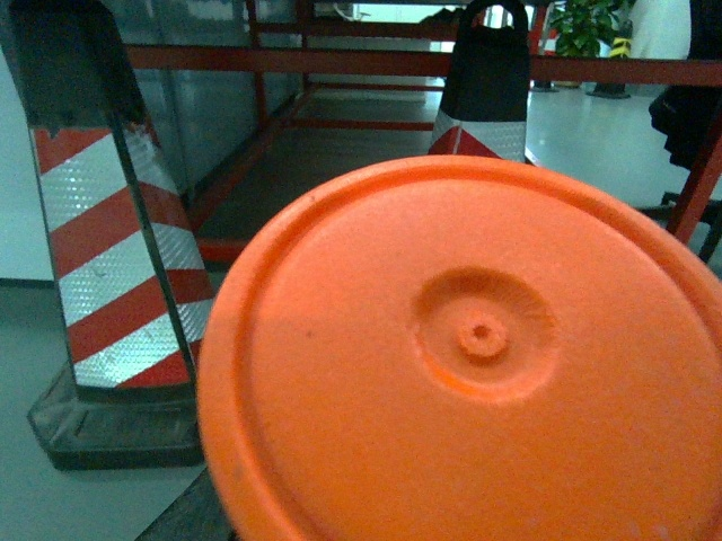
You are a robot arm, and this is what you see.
> What is the distance between the camera and pixel 408,335?
[A] 2 cm
[B] 5 cm
[C] 8 cm
[D] 3 cm
[C] 8 cm
> How far does the camera sit from pixel 503,41?
[A] 247 cm
[B] 60 cm
[C] 122 cm
[D] 501 cm
[B] 60 cm
> Figure out whether pixel 537,408 or pixel 59,378 is nearer the camera.
[A] pixel 537,408
[B] pixel 59,378
[A] pixel 537,408
> Find the distance between pixel 80,329 and the camera.
[A] 48 cm
[B] 68 cm
[C] 34 cm
[D] 96 cm
[B] 68 cm
> Find the distance between pixel 482,129 and the camera.
[A] 63 cm
[B] 628 cm
[C] 292 cm
[D] 136 cm
[A] 63 cm
> How far is pixel 503,41 located from pixel 482,129?
[A] 11 cm
[B] 22 cm
[A] 11 cm
> How much distance separates the camera from pixel 18,32?
[A] 52 cm
[B] 84 cm
[A] 52 cm
